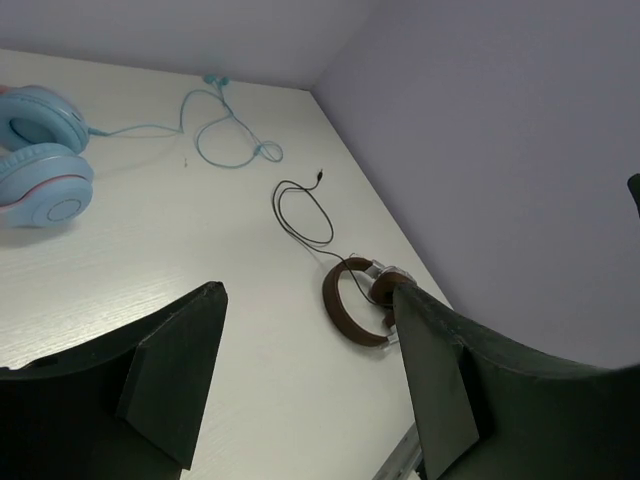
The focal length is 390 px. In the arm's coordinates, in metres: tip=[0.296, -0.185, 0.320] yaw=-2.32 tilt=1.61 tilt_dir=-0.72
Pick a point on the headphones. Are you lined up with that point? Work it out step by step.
Headphones: at (45, 177)
Spot straight below the gripper: (99, 455)
Error right in the picture ≈ -0.139 m
Error up in the picture ≈ 0.196 m
Picture right, in the arm's axes = (cos(yaw), sin(yaw)) = (cos(-2.32), sin(-2.32)) = (-0.681, -0.732)
Picture up, in the arm's axes = (-sin(yaw), cos(yaw)) = (0.732, -0.681)
Move = error right × picture right + error up × picture up = -0.139 × (-0.681, -0.732) + 0.196 × (0.732, -0.681) = (0.238, -0.032) m
New position = tip + move = (0.296, -0.185) + (0.238, -0.032) = (0.534, -0.217) m
Distance to move = √(0.238² + (-0.032)²) = 0.240 m
Lined up (within 0.02 m)? 0.240 ≥ 0.02, so no
